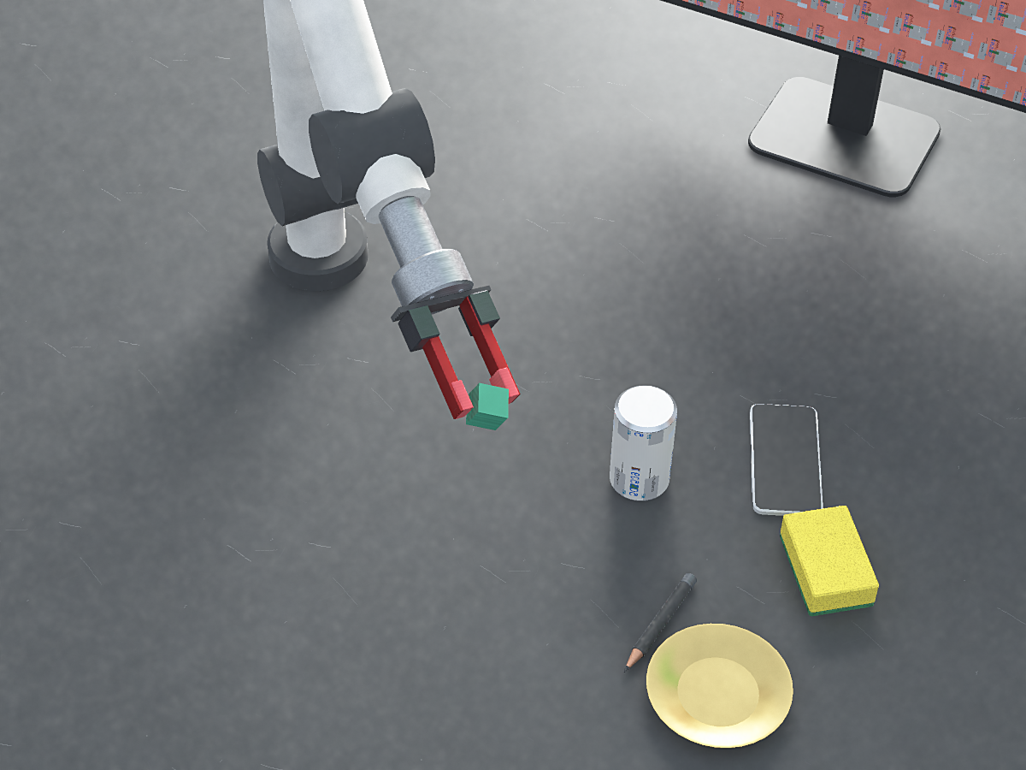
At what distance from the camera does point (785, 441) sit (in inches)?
81.25

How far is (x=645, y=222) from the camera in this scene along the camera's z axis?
231.6 cm

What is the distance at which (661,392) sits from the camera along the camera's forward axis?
195.9cm

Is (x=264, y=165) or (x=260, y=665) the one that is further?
(x=264, y=165)

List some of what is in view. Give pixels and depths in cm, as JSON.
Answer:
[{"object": "can", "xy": [642, 442], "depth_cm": 193.9}, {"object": "phone", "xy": [785, 459], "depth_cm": 204.6}]

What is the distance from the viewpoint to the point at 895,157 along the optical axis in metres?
2.388

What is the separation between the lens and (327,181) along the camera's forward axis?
1865 millimetres

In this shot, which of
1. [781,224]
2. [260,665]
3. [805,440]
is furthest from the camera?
[781,224]

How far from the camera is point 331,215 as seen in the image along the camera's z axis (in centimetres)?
217.8

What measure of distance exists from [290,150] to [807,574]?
0.748 m

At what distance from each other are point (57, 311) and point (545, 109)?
701 millimetres

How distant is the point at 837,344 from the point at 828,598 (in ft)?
1.288

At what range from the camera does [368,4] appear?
2615mm

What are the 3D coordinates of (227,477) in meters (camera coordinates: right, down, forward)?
(-0.315, 0.102, 2.033)

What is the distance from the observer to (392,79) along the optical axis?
8.209 ft

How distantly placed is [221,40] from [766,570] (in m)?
1.125

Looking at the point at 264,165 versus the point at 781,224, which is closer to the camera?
the point at 264,165

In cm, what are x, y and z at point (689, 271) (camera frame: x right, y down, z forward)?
(21.6, -13.8, 225.7)
